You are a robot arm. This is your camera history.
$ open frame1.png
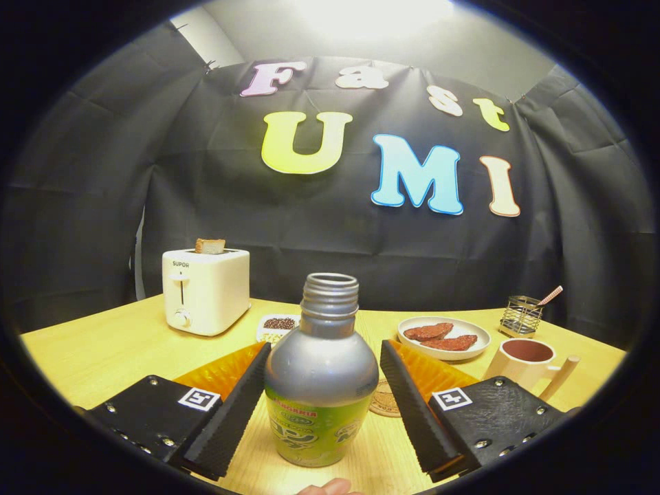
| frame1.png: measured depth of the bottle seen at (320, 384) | 8.8 cm. |
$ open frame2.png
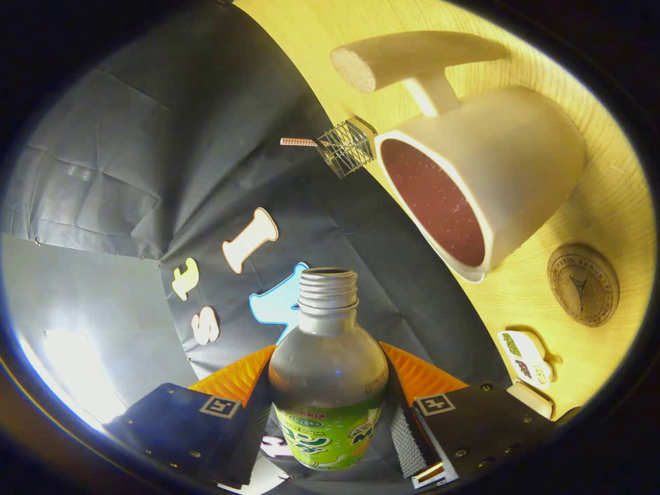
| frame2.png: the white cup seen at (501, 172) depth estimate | 4.9 cm. |
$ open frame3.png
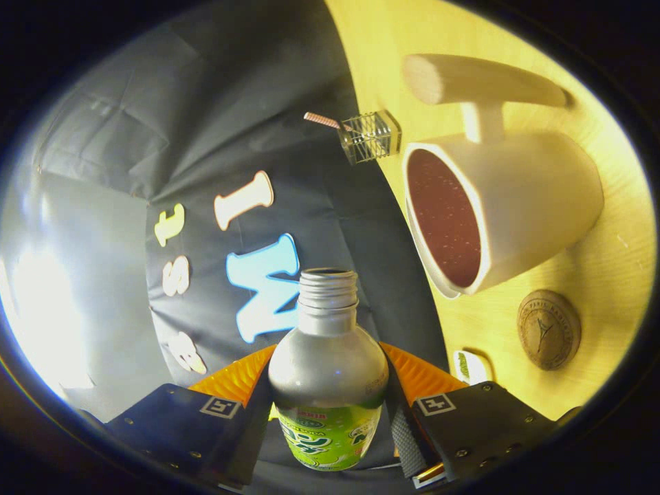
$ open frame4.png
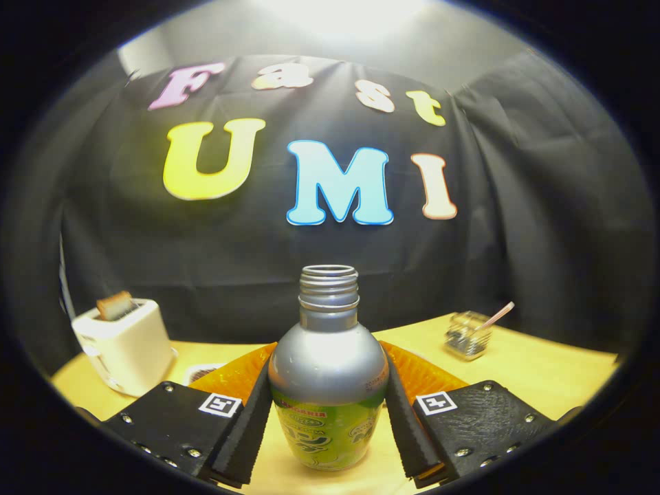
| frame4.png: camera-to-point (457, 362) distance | 36.5 cm. |
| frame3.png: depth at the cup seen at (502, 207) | 5.6 cm. |
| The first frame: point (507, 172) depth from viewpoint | 73.7 cm. |
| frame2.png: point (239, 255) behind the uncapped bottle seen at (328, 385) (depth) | 82.2 cm. |
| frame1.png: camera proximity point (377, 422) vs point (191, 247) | Point (377, 422). |
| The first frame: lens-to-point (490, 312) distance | 56.9 cm. |
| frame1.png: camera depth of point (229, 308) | 38.4 cm. |
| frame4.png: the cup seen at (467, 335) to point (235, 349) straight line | 56.2 cm. |
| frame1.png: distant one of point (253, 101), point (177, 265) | Point (253, 101). |
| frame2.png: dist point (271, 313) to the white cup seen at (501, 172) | 81.2 cm. |
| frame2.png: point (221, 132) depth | 70.0 cm. |
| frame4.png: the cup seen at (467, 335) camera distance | 41.8 cm. |
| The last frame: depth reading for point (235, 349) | 47.0 cm. |
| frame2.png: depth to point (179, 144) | 65.1 cm. |
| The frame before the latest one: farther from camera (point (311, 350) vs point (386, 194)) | Point (386, 194). |
